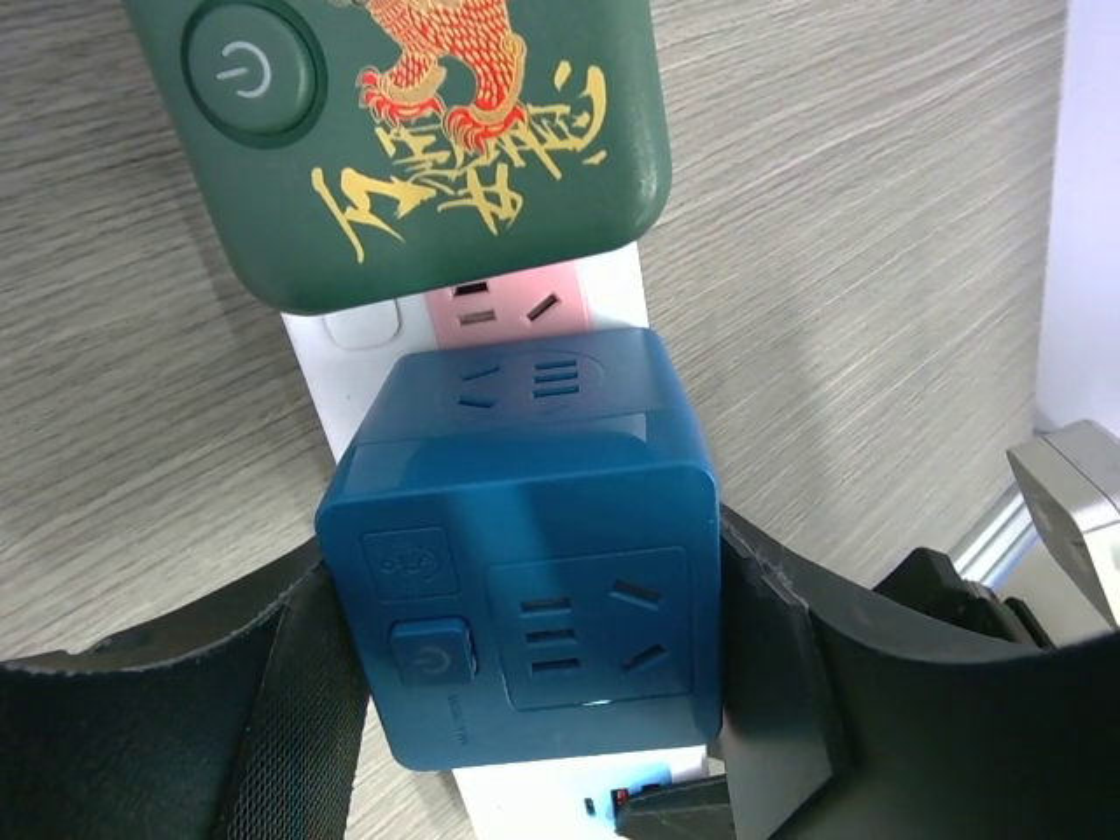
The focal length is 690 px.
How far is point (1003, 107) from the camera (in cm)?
35.3
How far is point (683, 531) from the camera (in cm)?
9.8
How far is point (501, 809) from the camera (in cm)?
20.7
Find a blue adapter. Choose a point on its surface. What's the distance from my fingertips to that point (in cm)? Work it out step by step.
Where the fingertips would meet: pixel (546, 508), depth ≈ 14.9 cm
Blue adapter: pixel (518, 520), depth ≈ 9.7 cm
Ahead = object depth − fingertip depth = 9.7 − 14.9 = -5.2 cm
Right of the fingertips ≈ -0.3 cm
Down from the fingertips ≈ -0.5 cm
Straight-line distance = √(ahead² + right² + down²) = √((-5.2)² + (-0.3)² + (-0.5)²) = 5.2 cm
